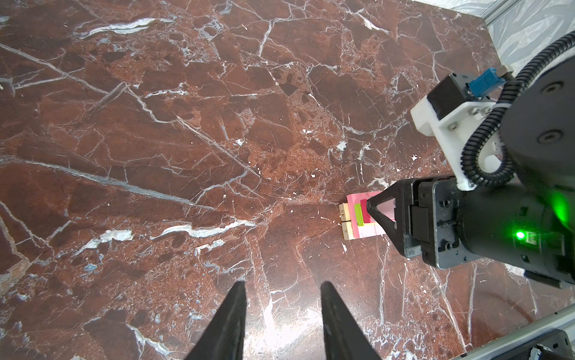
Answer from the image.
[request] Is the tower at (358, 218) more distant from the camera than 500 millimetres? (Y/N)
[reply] N.
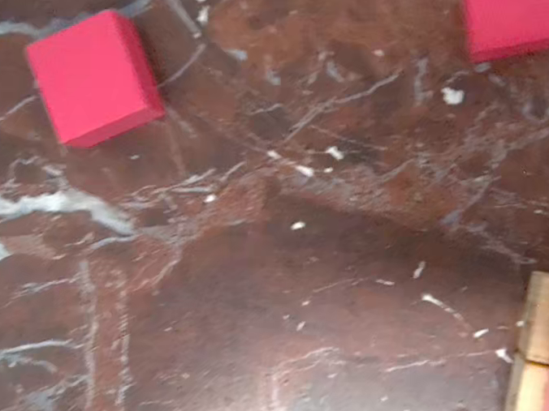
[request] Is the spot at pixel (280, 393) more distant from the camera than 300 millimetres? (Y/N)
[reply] N.
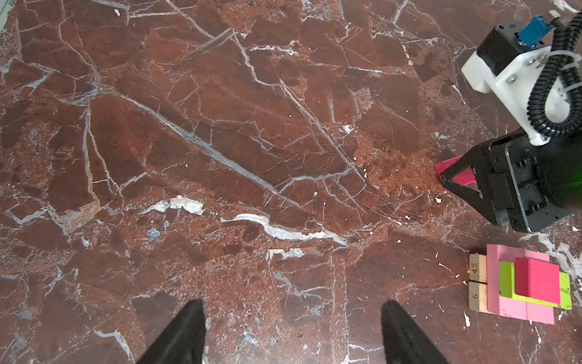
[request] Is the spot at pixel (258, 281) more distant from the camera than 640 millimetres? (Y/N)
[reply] N.
